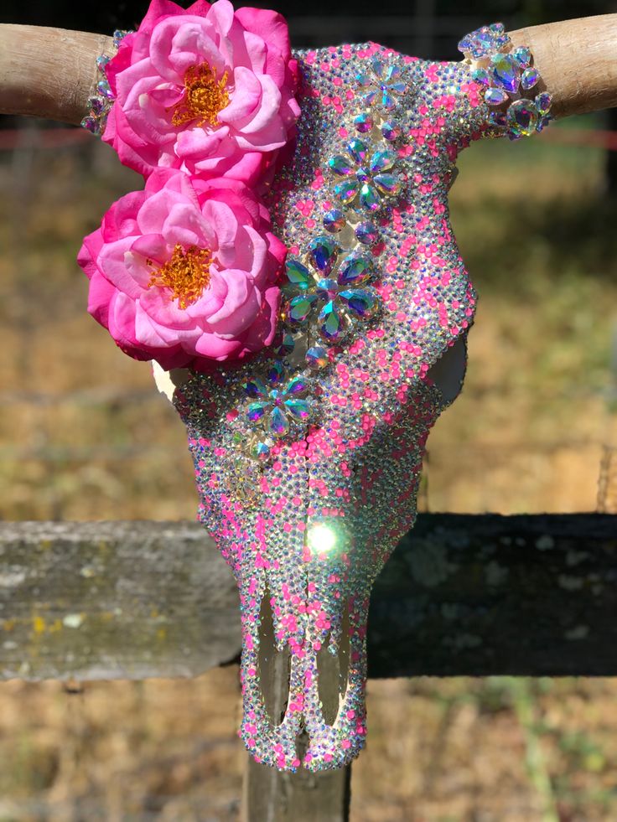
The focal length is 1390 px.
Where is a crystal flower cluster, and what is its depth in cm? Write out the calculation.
Location: (332, 267)
Edges: (265, 462), (399, 66)
Size in the image = sqrt((399 - 265)^2 + (462 - 66)^2) = 418 px
True size ≈ 27.3 cm
Depth = focal length * true size / size in the image = 1390 * 27.3 / 418 = 90.8 cm
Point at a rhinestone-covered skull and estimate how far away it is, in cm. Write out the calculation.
Location: (345, 369)
Edges: (265, 761), (406, 57)
Size in the image = sqrt((406 - 265)^2 + (761 - 57)^2) = 718 px
True size ≈ 47.4 cm
Depth = focal length * true size / size in the image = 1390 * 47.4 / 718 = 91.8 cm
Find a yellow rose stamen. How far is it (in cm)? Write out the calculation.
Location: (201, 96)
Edges: (183, 125), (213, 69)
Size in the image = sqrt((213 - 183)^2 + (125 - 69)^2) = 64 px
True size ≈ 4.0 cm
Depth = focal length * true size / size in the image = 1390 * 4.0 / 64 = 86.9 cm
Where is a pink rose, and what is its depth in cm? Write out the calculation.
Location: (185, 271)
Edges: (86, 238), (277, 305)
Size in the image = sqrt((277 - 86)^2 + (305 - 238)^2) = 202 px
True size ≈ 13.0 cm
Depth = focal length * true size / size in the image = 1390 * 13.0 / 202 = 89.5 cm
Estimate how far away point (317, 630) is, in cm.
92.0
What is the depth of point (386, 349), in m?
0.915
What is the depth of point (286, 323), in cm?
91.2
